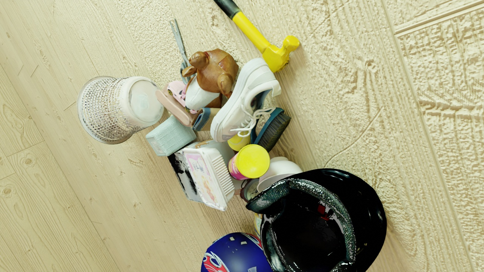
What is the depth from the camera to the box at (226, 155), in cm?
102.3
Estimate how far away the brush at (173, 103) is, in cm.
97.9
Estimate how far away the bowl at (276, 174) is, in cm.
80.9
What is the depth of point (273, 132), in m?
0.766
